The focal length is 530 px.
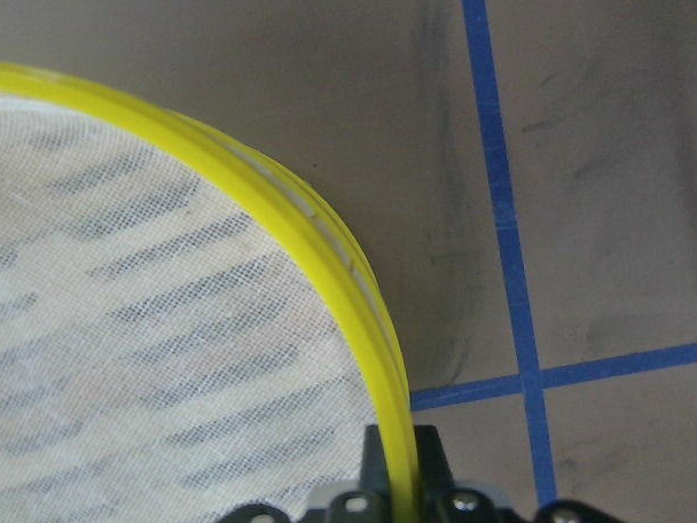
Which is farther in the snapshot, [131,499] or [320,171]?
[320,171]

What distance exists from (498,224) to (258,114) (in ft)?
0.40

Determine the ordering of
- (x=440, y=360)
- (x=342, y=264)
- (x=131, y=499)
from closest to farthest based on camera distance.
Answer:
(x=342, y=264) < (x=131, y=499) < (x=440, y=360)

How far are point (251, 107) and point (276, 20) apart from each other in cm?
3.9

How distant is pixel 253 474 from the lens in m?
0.17

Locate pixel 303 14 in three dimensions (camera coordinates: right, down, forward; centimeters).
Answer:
(-2.0, -10.9, 23.3)

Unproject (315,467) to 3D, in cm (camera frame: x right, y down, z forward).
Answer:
(-1.0, 6.6, 17.0)

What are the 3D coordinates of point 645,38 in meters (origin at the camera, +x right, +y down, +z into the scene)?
(0.130, -0.098, 0.227)

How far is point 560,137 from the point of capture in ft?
0.78

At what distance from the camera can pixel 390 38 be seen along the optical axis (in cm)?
23.3

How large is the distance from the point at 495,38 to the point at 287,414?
18.0cm

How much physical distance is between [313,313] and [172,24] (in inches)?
6.19

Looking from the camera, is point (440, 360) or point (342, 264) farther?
point (440, 360)

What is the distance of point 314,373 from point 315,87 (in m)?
0.13

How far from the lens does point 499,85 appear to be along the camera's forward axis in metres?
0.23

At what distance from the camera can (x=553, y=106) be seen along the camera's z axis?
0.769 ft

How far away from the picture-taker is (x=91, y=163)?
159 mm

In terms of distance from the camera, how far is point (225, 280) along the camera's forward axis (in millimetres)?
166

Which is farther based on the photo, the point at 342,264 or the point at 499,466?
the point at 499,466

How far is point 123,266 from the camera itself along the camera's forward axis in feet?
0.55

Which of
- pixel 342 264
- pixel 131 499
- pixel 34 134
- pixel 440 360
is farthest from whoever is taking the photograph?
pixel 440 360

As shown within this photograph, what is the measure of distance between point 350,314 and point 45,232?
0.10 meters

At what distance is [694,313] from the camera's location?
24.7cm
